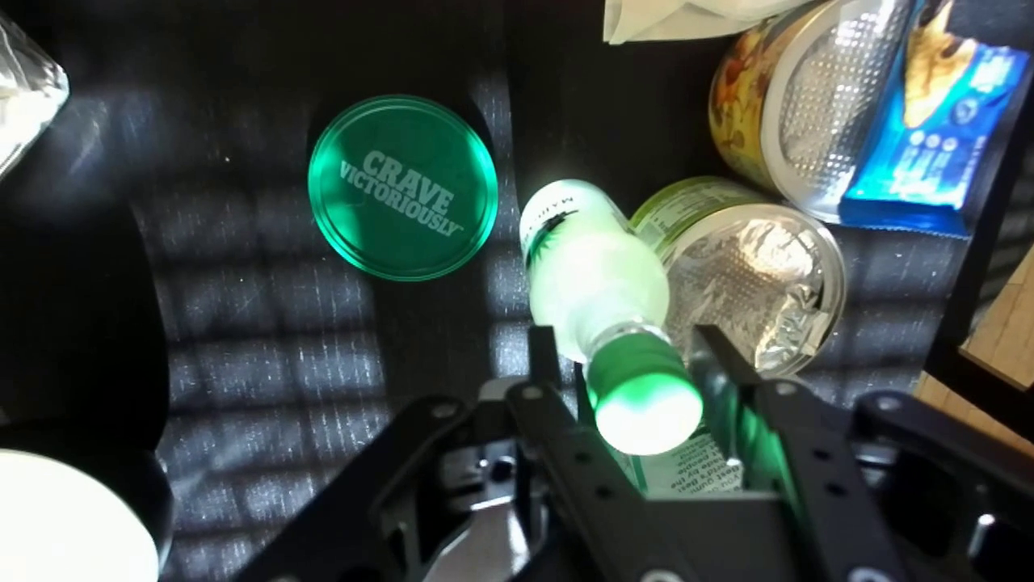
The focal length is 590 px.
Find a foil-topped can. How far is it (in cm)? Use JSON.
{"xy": [802, 75], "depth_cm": 21.0}
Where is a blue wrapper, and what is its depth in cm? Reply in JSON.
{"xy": [921, 152], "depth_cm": 21.0}
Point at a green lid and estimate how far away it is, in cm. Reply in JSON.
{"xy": [404, 192], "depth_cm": 27.7}
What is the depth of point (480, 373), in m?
0.329
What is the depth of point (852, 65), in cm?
20.9
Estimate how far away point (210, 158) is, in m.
0.275
